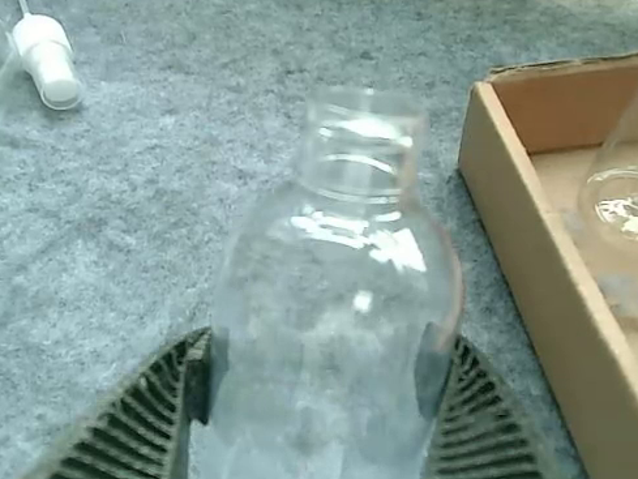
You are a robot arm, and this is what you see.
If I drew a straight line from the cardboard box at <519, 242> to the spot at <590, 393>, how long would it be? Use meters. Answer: It comes to 0.049 m.
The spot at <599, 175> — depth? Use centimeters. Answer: 22.7 cm, roughly.
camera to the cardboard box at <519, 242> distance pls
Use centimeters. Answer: It's about 18.5 cm away.
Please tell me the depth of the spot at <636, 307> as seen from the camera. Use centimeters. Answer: Approximately 19.5 cm.
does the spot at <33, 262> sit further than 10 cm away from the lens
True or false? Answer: true
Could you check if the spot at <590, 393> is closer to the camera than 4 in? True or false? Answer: false
